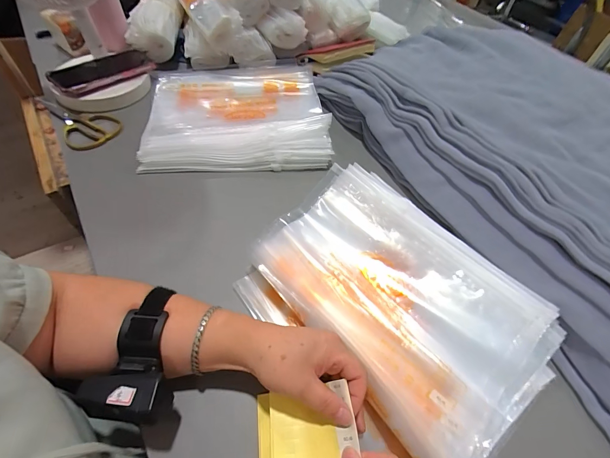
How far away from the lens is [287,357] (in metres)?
0.264

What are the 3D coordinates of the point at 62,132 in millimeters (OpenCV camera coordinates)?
(-404, -161, 520)

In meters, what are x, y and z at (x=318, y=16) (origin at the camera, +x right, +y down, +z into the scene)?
(0.028, -0.464, 0.682)

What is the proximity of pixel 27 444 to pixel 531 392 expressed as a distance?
42.7 cm

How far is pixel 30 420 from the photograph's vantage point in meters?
0.189

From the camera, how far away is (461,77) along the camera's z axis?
576 millimetres

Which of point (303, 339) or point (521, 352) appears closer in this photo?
point (303, 339)

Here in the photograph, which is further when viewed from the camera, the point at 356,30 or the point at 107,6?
the point at 356,30

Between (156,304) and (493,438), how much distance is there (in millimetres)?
346

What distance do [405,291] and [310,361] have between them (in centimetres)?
16.7

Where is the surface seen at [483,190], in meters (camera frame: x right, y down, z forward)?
(0.239, -0.051, 0.419)

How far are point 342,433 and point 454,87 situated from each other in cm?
56.5

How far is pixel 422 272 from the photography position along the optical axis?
1.247 ft

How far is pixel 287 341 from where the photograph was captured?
27.3cm

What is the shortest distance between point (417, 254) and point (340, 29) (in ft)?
1.840

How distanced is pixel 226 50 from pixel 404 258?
1.765 ft

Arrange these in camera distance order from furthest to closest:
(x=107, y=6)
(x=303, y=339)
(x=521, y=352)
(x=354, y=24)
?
(x=354, y=24), (x=107, y=6), (x=521, y=352), (x=303, y=339)

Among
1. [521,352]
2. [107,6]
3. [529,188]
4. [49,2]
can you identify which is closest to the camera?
[521,352]

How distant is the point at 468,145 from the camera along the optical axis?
44.2 cm

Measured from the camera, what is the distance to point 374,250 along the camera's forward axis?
1.321 ft

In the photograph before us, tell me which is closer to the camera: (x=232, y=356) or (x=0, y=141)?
(x=232, y=356)

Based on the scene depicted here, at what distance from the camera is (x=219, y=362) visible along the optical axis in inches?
11.22

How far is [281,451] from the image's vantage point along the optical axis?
27.4 centimetres
